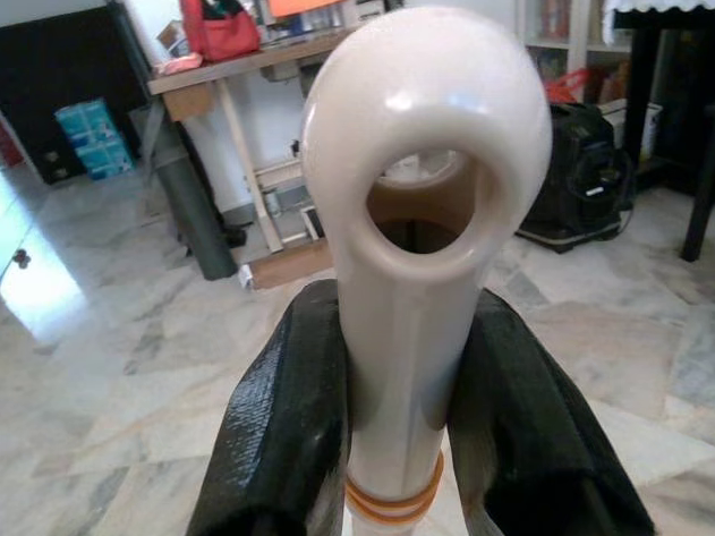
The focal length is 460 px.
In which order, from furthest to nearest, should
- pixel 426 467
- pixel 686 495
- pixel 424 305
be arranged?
pixel 686 495, pixel 426 467, pixel 424 305

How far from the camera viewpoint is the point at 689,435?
0.90 meters

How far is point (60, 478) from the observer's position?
3.417 ft

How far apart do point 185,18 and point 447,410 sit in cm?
156.8

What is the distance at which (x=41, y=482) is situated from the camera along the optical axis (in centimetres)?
104.4

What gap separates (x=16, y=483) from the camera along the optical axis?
1.05 metres

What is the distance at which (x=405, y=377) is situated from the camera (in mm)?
73

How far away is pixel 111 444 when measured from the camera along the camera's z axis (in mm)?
1098

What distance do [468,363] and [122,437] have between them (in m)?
1.25

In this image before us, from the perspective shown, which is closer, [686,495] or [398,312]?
[398,312]

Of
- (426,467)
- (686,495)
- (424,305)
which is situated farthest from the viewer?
(686,495)

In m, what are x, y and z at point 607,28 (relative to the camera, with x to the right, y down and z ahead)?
(0.718, -0.686, 1.317)

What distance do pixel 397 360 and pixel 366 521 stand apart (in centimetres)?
5.6

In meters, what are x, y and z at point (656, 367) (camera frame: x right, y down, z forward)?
(0.669, 0.223, 1.029)

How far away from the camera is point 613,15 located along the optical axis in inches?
50.94

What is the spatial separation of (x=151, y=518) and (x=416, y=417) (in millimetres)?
1062

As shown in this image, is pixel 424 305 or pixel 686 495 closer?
pixel 424 305

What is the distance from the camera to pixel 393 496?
0.330 feet

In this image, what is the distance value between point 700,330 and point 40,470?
158.0 centimetres

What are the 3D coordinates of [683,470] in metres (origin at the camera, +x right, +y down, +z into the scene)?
(0.601, 0.374, 0.850)

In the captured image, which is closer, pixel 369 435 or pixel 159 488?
pixel 369 435

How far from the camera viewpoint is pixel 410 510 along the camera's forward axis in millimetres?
110

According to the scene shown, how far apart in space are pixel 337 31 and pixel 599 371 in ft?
4.01
